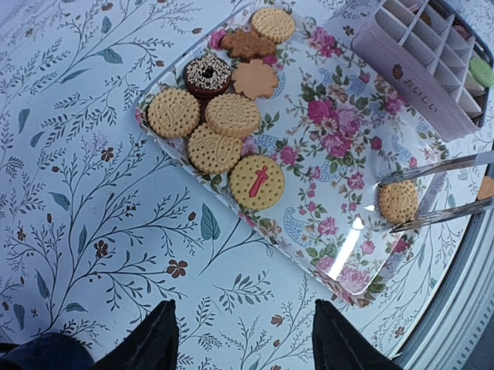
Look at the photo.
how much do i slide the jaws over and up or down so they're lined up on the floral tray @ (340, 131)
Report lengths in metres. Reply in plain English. Go 0.094 m to the right and 0.026 m up.
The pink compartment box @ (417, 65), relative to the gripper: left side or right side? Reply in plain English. My answer: right.
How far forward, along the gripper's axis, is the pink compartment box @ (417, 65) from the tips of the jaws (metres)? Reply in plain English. The pink compartment box @ (417, 65): 0.183 m.
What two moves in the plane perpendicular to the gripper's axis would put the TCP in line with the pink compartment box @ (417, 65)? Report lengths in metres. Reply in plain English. The sideways and vertical offset from the gripper's axis to the pink compartment box @ (417, 65) is 0.177 m to the right and 0.103 m up.
